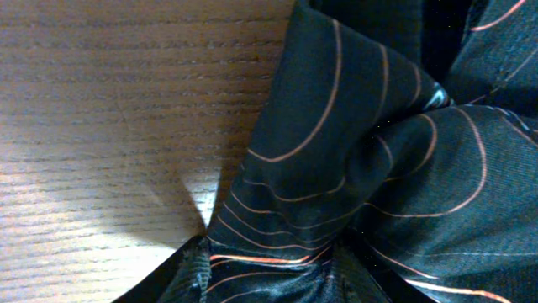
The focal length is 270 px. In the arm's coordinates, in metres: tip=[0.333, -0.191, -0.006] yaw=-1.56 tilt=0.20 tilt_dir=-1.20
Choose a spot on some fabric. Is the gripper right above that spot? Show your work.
Fabric: pixel (378, 211)
Spot straight below the gripper: (267, 248)
Gap right in the image ≈ 0.035 m
Gap up in the image ≈ 0.016 m
Image right, in the arm's axes = (cos(yaw), sin(yaw)) = (cos(-1.56), sin(-1.56)) = (0.011, -1.000)
Image up, in the arm's axes = (-sin(yaw), cos(yaw)) = (1.000, 0.011)
Move = gap right * image right + gap up * image up = 0.035 * (0.011, -1.000) + 0.016 * (1.000, 0.011) = (0.016, -0.035) m
Goal = tip + move = (0.333, -0.191) + (0.016, -0.035) = (0.349, -0.226) m
Distance to move = sqrt(0.016^2 + (-0.035)^2) = 0.038 m
Lined up (within 0.02 m)? 0.038 >= 0.02, so no
